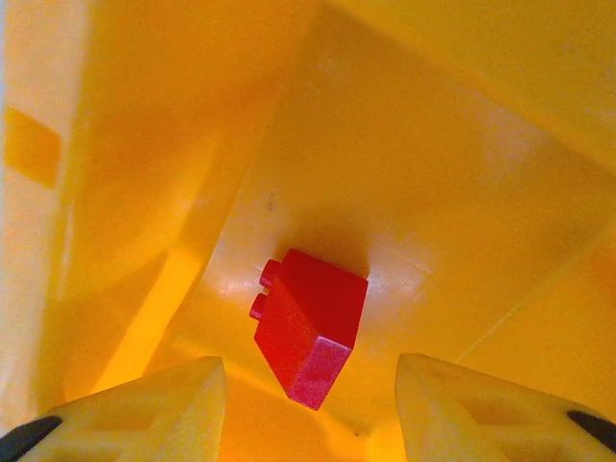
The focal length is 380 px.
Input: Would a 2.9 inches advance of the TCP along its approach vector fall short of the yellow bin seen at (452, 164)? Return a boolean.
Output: false
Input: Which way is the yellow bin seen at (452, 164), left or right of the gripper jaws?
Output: right
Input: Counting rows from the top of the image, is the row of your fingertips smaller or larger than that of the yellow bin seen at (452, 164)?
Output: larger
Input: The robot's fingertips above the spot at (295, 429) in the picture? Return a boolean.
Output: true
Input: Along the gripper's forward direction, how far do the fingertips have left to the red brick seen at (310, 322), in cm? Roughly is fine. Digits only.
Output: 1
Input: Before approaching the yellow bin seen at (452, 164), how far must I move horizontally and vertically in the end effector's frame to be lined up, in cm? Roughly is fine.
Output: right 4, up 4
